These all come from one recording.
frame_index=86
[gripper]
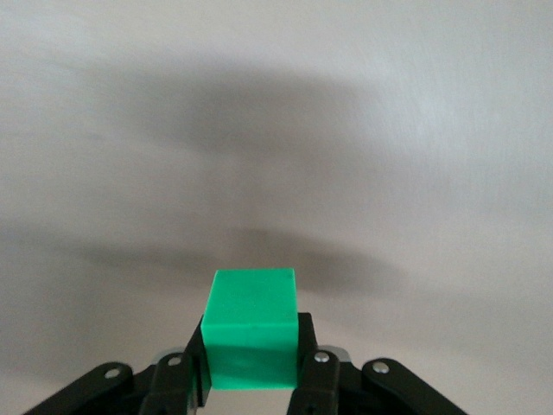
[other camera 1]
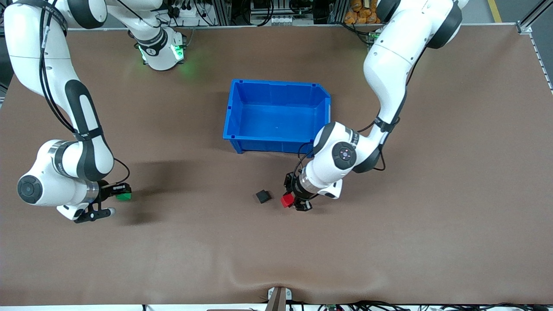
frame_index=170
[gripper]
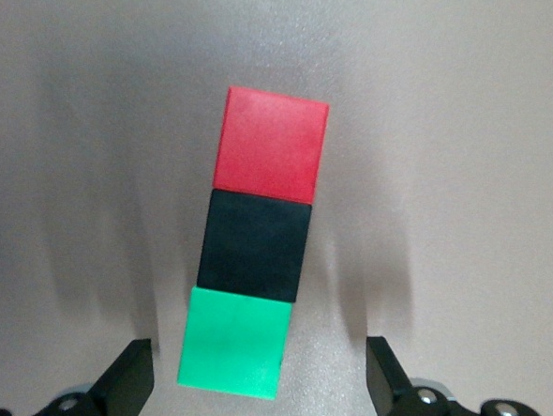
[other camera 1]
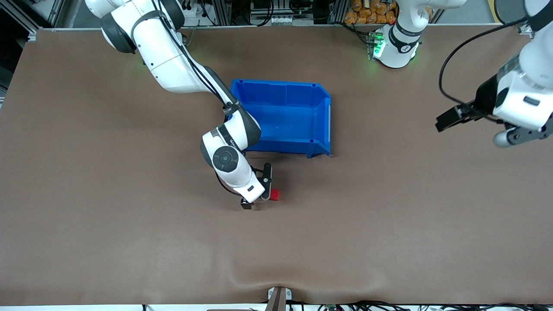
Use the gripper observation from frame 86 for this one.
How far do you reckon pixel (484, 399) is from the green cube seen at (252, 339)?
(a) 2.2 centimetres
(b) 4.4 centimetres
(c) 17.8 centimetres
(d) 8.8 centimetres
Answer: c
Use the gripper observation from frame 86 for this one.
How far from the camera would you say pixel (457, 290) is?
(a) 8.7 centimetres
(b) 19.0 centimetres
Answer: b
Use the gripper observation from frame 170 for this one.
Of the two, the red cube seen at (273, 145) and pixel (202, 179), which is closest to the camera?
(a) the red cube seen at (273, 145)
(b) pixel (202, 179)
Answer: a
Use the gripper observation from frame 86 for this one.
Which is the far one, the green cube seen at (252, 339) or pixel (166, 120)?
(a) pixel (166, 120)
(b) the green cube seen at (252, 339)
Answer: a
